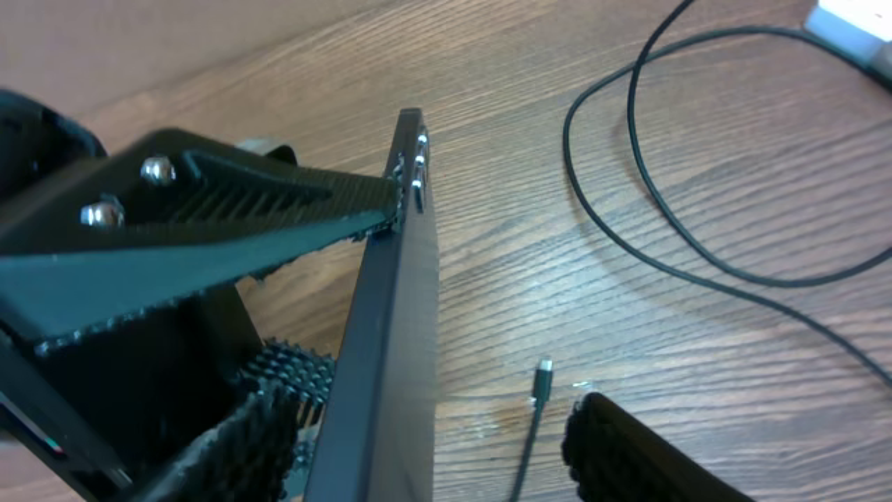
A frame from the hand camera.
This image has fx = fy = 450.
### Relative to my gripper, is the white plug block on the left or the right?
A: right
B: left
A

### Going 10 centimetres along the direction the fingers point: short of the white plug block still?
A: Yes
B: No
A

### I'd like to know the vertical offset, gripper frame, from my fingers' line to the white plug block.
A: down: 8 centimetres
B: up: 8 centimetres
B

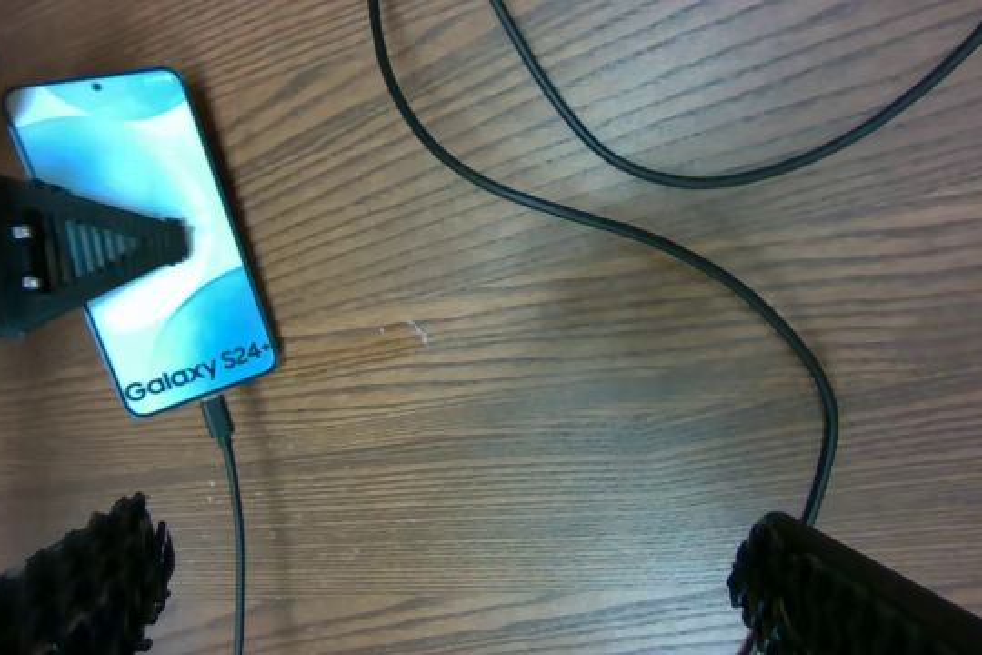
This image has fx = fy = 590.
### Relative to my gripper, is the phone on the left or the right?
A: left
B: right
A

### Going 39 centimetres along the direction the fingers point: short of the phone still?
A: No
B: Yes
A

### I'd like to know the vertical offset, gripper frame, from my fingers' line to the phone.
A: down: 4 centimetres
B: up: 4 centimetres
B

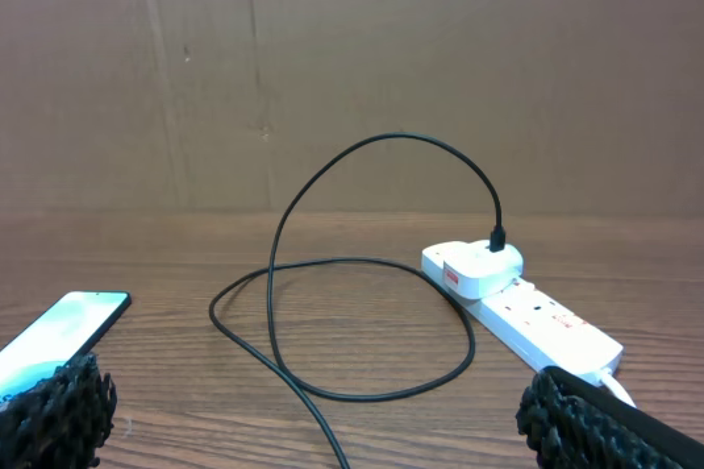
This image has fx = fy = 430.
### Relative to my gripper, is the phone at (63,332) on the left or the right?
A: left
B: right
A

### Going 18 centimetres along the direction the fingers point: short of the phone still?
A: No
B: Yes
B

